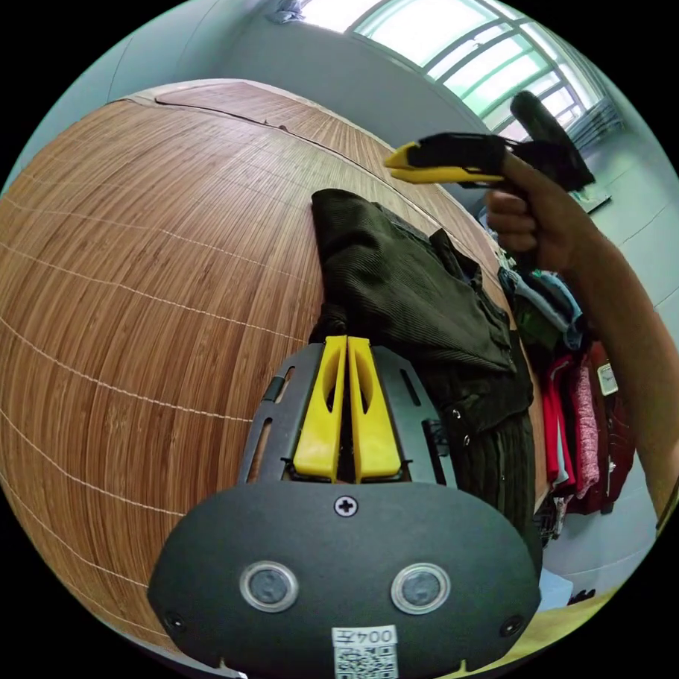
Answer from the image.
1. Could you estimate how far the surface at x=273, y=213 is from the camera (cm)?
27.7
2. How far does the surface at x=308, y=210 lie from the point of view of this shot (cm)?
32.1
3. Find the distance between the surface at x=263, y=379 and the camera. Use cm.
19.0
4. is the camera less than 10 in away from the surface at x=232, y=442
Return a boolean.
true
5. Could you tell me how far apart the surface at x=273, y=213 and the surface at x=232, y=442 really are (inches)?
11.9
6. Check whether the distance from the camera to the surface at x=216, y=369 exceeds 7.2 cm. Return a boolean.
true
